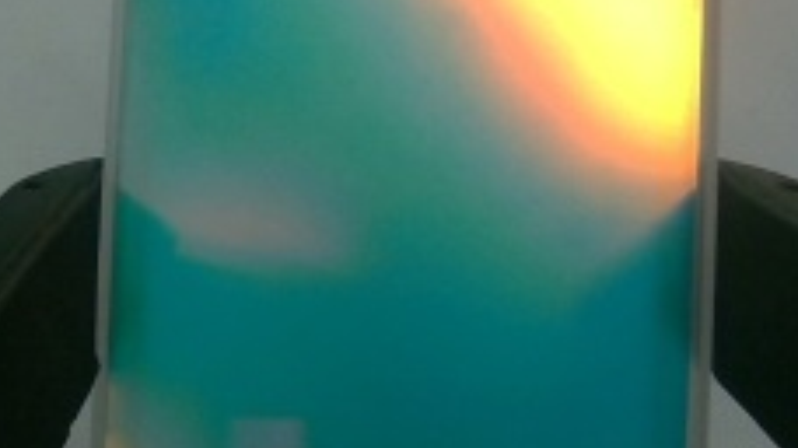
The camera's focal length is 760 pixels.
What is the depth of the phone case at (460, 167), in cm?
8.3
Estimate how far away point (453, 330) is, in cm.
8.1
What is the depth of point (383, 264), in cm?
8.1
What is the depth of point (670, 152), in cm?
8.1
